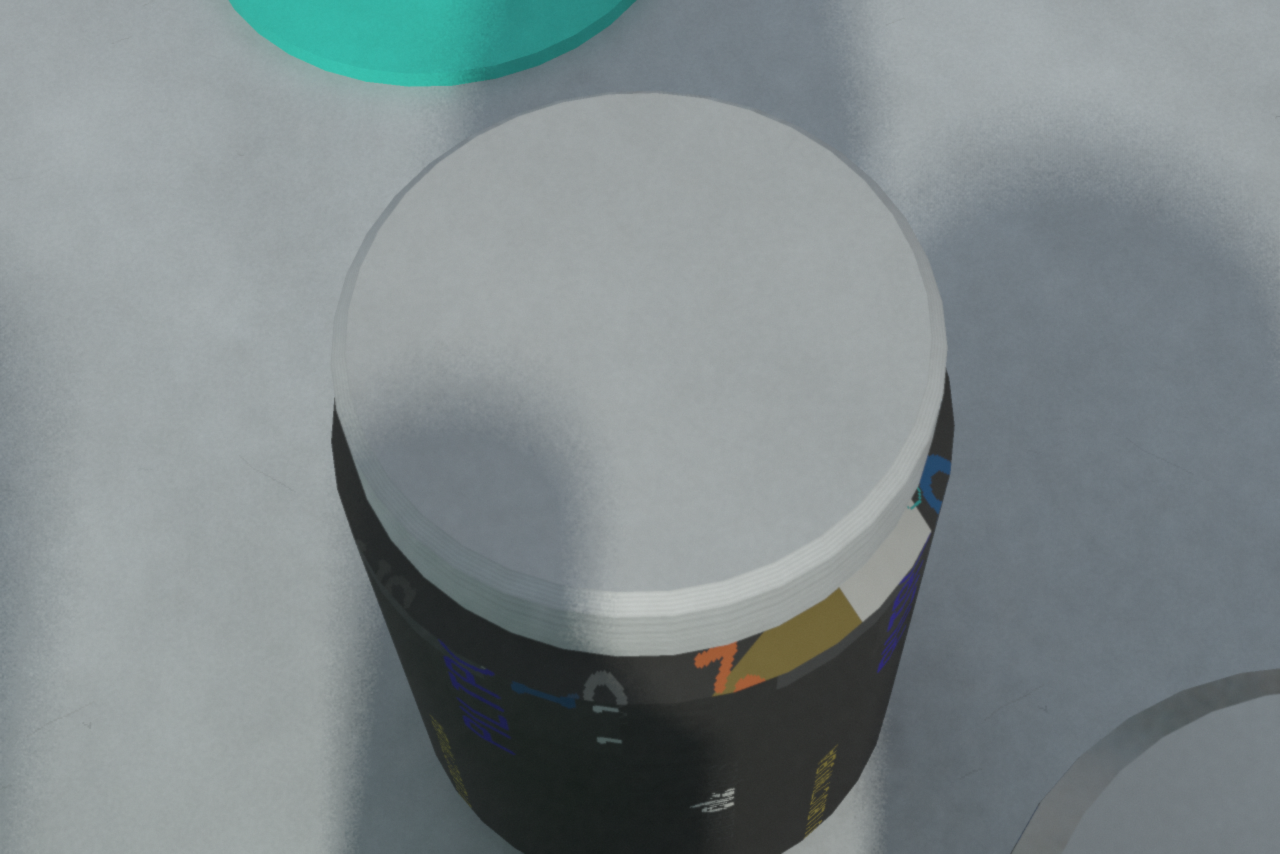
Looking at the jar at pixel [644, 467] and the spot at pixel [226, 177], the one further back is the spot at pixel [226, 177].
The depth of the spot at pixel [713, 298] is 209 mm.
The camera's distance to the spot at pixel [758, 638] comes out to 206 mm.
